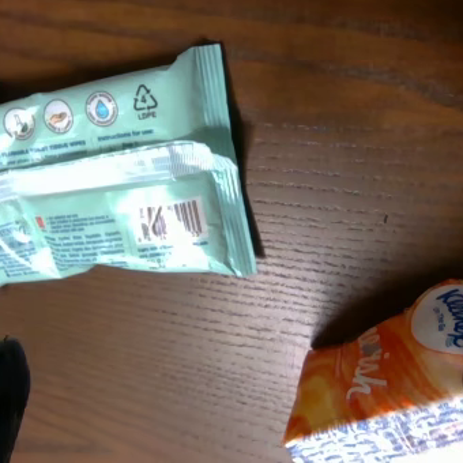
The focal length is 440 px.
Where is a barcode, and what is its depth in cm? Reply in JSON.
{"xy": [170, 219], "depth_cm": 16.7}
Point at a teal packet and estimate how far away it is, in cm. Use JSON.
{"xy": [138, 209], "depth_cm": 16.9}
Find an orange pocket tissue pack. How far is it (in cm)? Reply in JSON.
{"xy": [380, 410], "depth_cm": 12.4}
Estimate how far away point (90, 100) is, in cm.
16.2
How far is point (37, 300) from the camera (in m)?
0.225
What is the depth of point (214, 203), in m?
0.166
